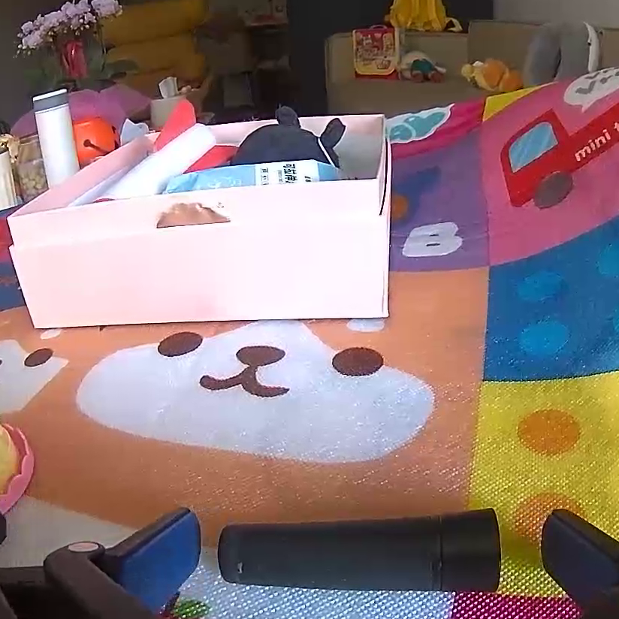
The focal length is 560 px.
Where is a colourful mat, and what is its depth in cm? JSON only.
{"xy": [586, 326], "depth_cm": 23.4}
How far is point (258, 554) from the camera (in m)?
0.146
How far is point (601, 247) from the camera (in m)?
0.259
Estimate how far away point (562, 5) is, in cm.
171.1
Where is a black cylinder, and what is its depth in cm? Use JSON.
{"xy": [360, 550], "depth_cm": 14.3}
